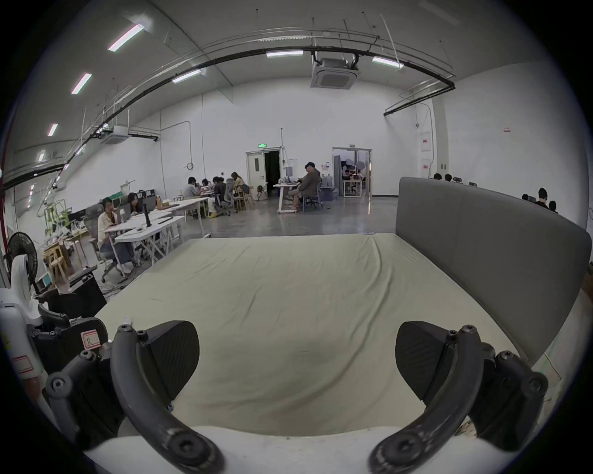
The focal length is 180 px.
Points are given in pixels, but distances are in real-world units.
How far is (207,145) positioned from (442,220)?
26.938 feet

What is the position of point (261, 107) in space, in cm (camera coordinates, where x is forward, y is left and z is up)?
(579.1, 142.3, 525.5)

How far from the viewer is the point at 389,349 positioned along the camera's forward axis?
0.439m

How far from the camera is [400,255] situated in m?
1.024

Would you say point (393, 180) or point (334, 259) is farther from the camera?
point (393, 180)

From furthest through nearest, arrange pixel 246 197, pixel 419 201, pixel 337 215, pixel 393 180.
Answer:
1. pixel 393 180
2. pixel 246 197
3. pixel 337 215
4. pixel 419 201

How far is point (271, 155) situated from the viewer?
675.2 cm

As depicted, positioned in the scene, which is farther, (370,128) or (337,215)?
(370,128)

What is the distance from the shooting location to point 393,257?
1014mm

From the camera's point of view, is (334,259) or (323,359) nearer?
(323,359)

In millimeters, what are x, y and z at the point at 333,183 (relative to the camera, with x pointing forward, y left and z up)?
(6730, -1480, 2154)

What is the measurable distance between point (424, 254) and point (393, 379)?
3.029 ft

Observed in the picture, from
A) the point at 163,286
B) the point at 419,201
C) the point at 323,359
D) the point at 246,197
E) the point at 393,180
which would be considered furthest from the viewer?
the point at 393,180

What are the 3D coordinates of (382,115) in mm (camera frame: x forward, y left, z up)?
(5733, -3693, 5218)

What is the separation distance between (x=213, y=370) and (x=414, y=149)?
9.101 m

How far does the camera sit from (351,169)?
687.3 cm

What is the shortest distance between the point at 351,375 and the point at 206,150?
832.2 cm

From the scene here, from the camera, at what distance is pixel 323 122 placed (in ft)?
19.752

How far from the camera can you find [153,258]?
129.4 centimetres

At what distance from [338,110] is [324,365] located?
25.866ft

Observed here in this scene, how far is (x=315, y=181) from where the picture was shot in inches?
168.31

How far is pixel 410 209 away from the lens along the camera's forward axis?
3.767 feet

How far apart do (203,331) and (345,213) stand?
442.1 centimetres
